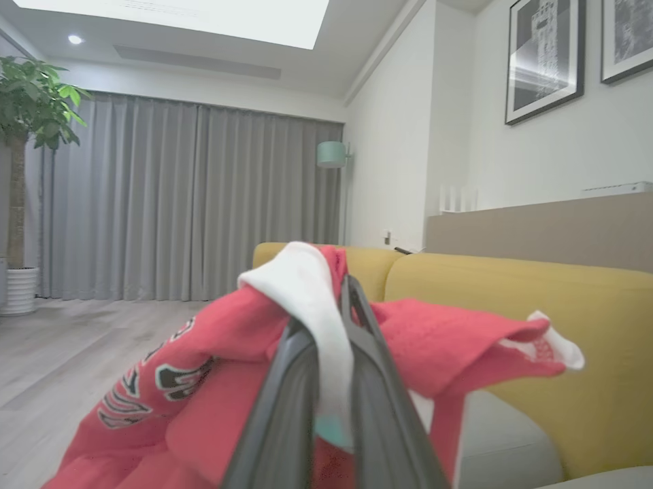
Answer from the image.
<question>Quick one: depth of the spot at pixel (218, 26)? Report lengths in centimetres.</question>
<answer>~261.1 cm</answer>
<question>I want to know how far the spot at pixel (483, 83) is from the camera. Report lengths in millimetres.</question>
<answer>~1922 mm</answer>
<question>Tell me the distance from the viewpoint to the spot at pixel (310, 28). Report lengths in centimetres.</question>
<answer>~259.5 cm</answer>
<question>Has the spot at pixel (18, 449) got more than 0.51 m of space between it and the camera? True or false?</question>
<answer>true</answer>
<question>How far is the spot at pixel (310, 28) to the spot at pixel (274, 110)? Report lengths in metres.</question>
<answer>~1.121 m</answer>
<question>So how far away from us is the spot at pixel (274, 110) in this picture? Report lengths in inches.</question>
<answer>~141.8 in</answer>
